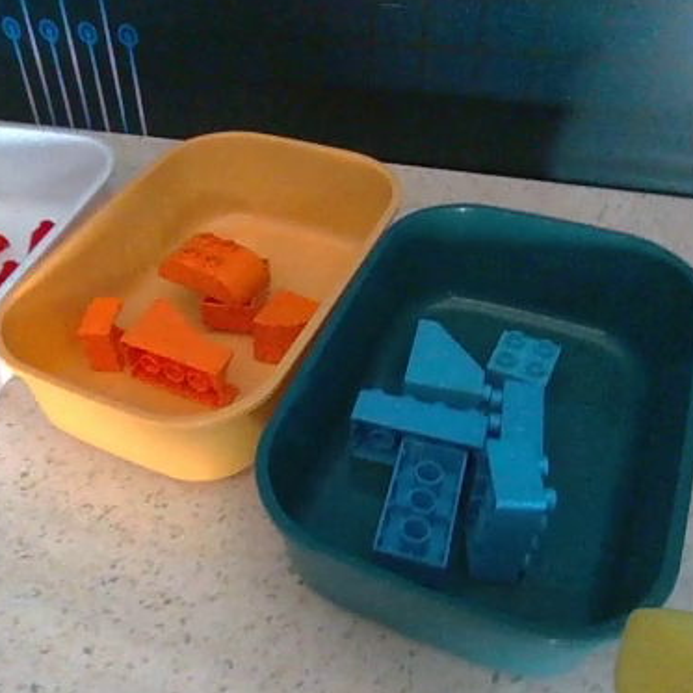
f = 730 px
Operator: Scanning the photo from the right edge inward, does the orange brick located at <287, 314> show up later than the blue brick located at <418, 515>?
Robot: yes
Operator: Which direction word would mislead someone about where the blue brick located at <418, 515> is relative to the orange brick located at <287, 314>, right or left?
Robot: left
